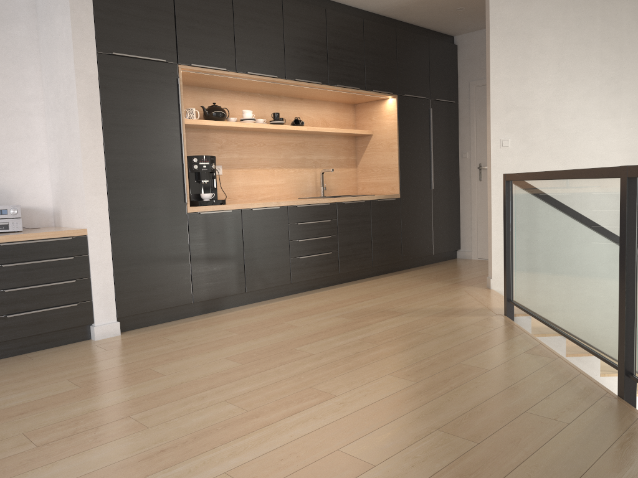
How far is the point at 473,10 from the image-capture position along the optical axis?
5.68m

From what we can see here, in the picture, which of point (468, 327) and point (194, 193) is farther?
point (194, 193)

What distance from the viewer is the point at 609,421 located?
7.13 feet

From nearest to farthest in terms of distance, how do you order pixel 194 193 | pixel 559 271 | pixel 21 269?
pixel 559 271, pixel 21 269, pixel 194 193

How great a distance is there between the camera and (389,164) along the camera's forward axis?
19.7 feet

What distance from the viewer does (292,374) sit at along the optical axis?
2.86m

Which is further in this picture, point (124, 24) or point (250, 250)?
point (250, 250)

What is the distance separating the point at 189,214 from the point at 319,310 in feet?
4.07

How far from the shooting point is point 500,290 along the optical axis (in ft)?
16.0

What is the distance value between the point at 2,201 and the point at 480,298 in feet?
12.0

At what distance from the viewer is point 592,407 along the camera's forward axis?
231 centimetres

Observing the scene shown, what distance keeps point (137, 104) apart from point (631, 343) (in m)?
3.29

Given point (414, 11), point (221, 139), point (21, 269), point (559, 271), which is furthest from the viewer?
point (414, 11)

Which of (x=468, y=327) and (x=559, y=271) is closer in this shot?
(x=559, y=271)

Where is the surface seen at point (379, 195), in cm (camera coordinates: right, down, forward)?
(63, -45, 573)

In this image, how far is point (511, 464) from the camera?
73.8 inches

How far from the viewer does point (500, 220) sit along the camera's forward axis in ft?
15.8

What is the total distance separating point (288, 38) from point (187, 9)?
38.8 inches

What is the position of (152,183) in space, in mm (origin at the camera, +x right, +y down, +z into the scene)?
(-1189, -393, 3943)

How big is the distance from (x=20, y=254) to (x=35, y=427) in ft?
4.57

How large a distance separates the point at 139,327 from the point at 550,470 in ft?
9.75

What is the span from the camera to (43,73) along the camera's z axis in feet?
12.9

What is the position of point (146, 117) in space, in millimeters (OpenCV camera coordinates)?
(-1217, -853, 3890)
